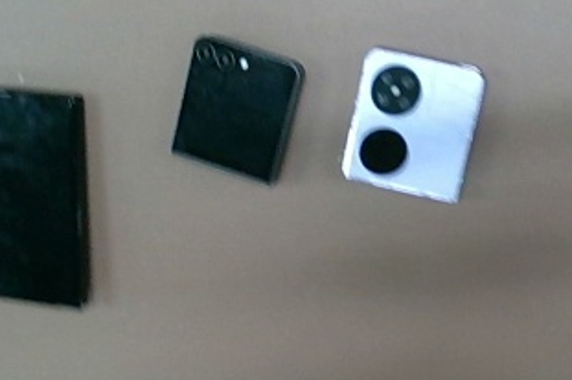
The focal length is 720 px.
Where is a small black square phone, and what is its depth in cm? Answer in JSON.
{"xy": [238, 109], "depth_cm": 45.7}
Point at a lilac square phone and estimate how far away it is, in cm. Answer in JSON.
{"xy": [412, 122], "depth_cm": 44.6}
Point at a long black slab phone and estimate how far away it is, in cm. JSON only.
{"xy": [37, 195], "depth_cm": 49.9}
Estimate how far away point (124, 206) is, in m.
0.505
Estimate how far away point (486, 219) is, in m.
0.473
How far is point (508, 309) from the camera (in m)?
0.488
